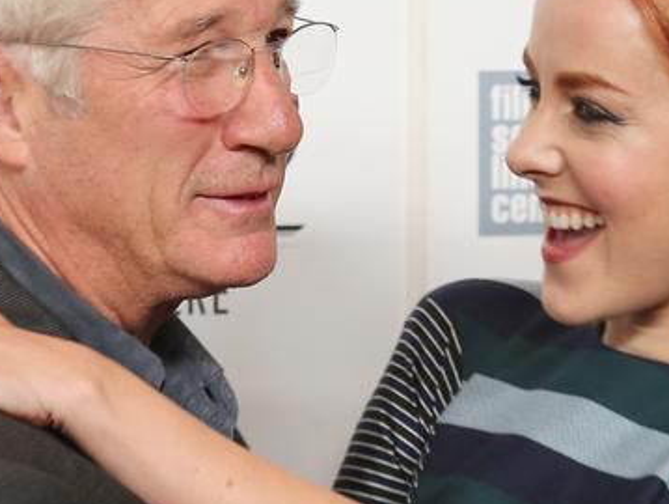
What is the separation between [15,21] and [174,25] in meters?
0.11

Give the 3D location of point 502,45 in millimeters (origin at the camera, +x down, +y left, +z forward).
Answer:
(-246, -200, 1964)

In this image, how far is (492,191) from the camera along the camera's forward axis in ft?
6.52

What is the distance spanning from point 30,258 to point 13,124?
104 millimetres

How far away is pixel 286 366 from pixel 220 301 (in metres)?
0.11

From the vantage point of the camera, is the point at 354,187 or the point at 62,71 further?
the point at 354,187

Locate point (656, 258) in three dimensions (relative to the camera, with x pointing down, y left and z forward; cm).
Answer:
(1, -26, 132)

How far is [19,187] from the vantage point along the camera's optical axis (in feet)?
4.07

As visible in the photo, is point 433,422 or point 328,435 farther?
point 328,435

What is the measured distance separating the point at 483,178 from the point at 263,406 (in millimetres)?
378

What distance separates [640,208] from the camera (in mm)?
1295

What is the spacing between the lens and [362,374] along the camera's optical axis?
78.1 inches

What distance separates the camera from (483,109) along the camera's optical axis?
1.97 meters

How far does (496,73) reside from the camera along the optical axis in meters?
1.97

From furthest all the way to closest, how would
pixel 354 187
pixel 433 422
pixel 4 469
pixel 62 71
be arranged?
1. pixel 354 187
2. pixel 433 422
3. pixel 62 71
4. pixel 4 469

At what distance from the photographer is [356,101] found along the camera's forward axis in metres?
1.94

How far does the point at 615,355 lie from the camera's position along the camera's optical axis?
1389 millimetres

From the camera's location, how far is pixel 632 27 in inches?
49.8

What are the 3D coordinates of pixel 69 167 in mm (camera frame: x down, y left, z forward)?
(-63, 197, 1230)

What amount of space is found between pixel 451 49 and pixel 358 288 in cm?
30

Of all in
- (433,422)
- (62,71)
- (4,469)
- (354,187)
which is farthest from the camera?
(354,187)

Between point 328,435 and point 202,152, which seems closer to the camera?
point 202,152

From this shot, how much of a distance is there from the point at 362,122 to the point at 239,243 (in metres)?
0.69
